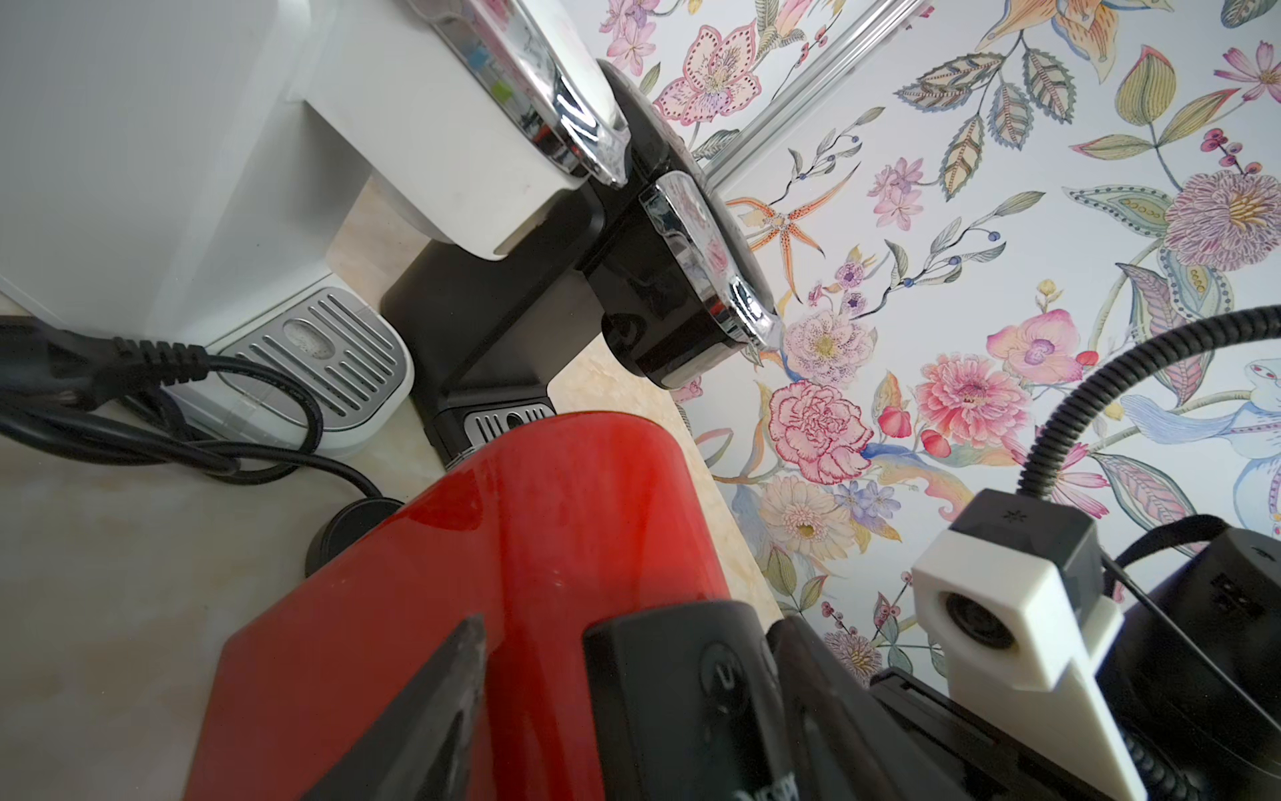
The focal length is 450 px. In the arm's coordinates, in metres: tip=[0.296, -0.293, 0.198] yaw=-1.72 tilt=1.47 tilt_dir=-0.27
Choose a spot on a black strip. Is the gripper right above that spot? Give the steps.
Black strip: at (664, 693)
Spot straight below the gripper: (635, 644)
Offset right in the image ≈ 0.000 m
Offset up in the image ≈ -0.011 m
Image right, in the arm's axes = (cos(yaw), sin(yaw)) = (cos(-1.72), sin(-1.72)) = (-0.149, -0.989)
Image up, in the arm's axes = (-sin(yaw), cos(yaw)) = (0.989, -0.149)
Move = offset right × image right + offset up × image up = 0.000 × (-0.149, -0.989) + (-0.011) × (0.989, -0.149) = (-0.011, 0.002) m
Target = tip + move = (0.296, -0.293) + (-0.011, 0.002) = (0.285, -0.291) m
Length of the move = √((-0.011)² + 0.002²) = 0.011 m
Lined up (within 0.02 m)? 0.011 < 0.02, so yes
